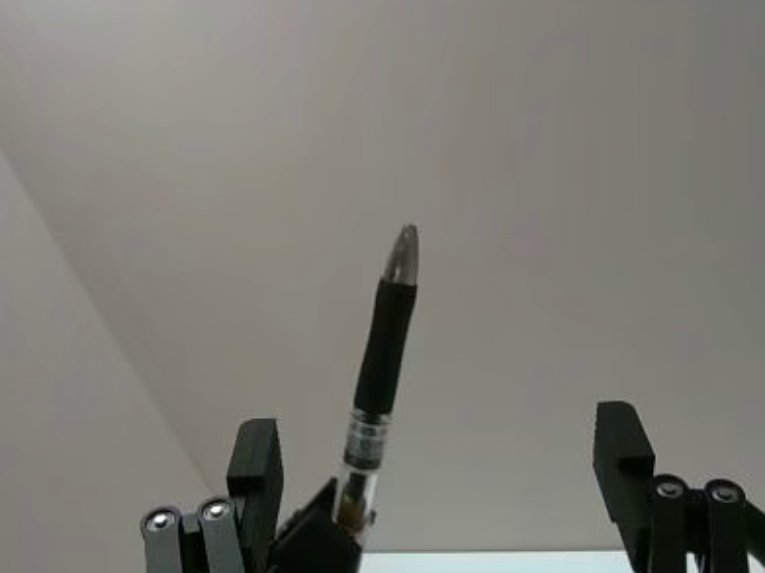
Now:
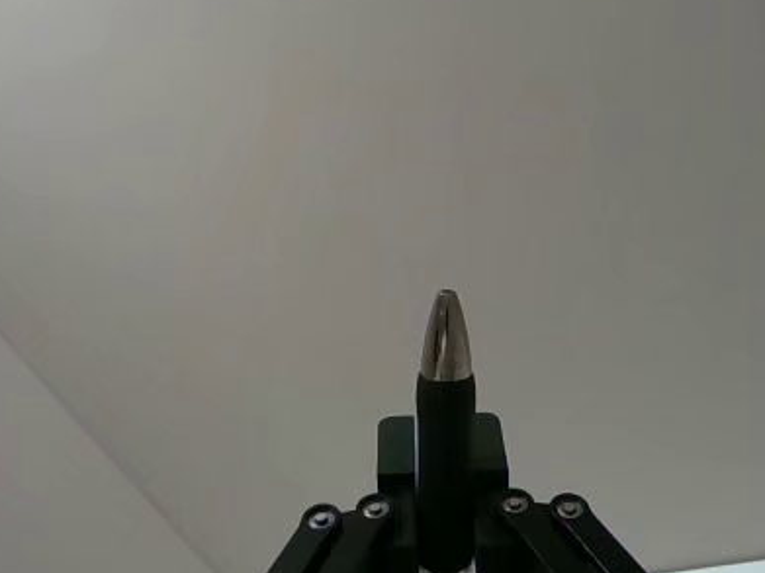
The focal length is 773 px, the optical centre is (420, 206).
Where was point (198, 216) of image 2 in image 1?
[251, 170]
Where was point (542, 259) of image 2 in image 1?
[534, 251]
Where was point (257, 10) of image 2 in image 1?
[328, 3]
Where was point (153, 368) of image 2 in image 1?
[189, 300]
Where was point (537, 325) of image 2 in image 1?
[522, 309]
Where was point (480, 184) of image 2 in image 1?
[491, 179]
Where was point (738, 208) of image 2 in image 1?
[700, 232]
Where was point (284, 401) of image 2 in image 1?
[298, 346]
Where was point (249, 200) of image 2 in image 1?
[296, 163]
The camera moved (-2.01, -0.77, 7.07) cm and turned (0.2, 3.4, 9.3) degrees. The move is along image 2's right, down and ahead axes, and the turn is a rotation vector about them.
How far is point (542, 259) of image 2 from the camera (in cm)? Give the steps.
In image 1: (534, 251)
Lens distortion: small
Corrected for the turn = (534, 251) rotated by (-0.2, -3.4, -9.3) degrees = (494, 238)
Disparity in x = 494 − 542 = -48 px
Pixels from centre = 494 − 420 = 74 px
Depth = (focal length × move right − pixels from centre × move ahead) / disparity = (773 × (-2.01) − 74 × 7.07) / (-48) = (-1553.73 − 523.18) / (-48) = -2076.91 / (-48) = 43.3 cm
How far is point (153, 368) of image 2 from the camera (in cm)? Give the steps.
In image 1: (189, 300)
Lens distortion: small
Corrected for the turn = (189, 300) rotated by (-0.2, -3.4, -9.3) degrees = (157, 345)
Disparity in y = 345 − 368 = -23 px
Pixels from centre = 345 − 206 = 139 px
Depth = (focal length × move down − pixels from centre × move ahead) / disparity = (773 × (-0.77) − 139 × 7.07) / (-23) = (-595.21 − 982.73) / (-23) = -1577.94 / (-23) = 68.6 cm
